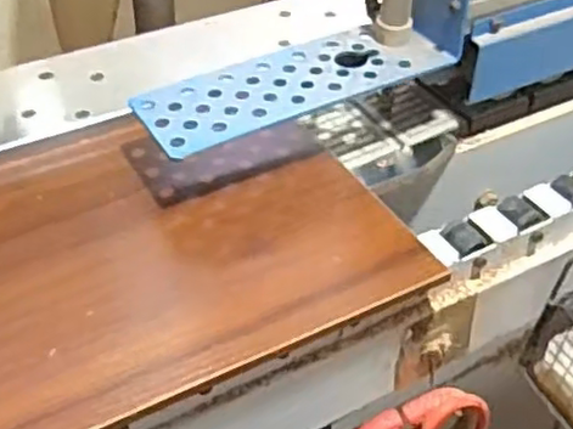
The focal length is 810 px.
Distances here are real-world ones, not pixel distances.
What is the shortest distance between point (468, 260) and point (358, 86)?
0.14 m

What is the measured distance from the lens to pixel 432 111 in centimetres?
66.0

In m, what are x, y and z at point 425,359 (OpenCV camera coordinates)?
(0.094, 0.097, 0.564)

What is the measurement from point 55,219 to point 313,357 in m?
0.19

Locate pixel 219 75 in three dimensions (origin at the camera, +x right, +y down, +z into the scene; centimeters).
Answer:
(-4.8, -10.0, 57.7)

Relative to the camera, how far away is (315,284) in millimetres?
490

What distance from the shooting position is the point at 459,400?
0.58m

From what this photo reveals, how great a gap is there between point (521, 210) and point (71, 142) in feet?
1.07

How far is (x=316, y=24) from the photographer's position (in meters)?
0.71

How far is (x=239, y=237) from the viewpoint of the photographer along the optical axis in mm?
543

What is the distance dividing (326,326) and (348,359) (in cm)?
4.5

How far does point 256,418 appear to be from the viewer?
0.50 meters

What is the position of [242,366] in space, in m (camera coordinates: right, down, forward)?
(-0.025, 0.084, 0.468)

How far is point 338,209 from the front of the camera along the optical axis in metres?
0.56

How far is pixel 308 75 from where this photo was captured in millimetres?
574

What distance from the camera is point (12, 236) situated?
52.7cm
